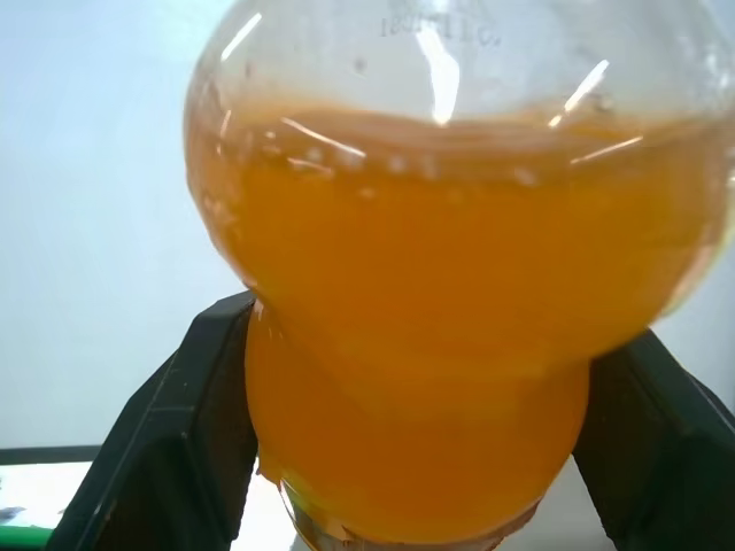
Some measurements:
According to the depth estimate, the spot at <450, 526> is 6.7 cm from the camera.
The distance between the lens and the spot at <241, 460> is 7.2 cm.
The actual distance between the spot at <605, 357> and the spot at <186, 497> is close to 6.5 cm.
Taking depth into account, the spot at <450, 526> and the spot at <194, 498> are 3.7 cm apart.
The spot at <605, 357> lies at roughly 7.0 cm from the camera.
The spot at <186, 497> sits 6.2 cm from the camera.
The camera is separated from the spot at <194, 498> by 6.3 cm.
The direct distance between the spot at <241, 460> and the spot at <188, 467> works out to 1.2 cm.
